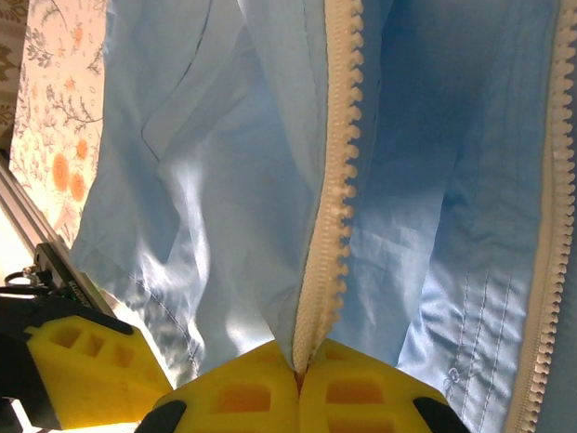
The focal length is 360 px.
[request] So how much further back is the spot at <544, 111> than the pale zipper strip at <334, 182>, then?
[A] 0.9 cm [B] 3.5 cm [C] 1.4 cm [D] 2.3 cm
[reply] B
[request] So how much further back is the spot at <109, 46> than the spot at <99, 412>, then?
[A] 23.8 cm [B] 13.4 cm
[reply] B
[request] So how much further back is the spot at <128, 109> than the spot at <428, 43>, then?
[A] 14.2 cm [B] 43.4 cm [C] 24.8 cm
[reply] A
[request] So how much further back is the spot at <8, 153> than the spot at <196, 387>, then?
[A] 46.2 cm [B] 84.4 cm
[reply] A
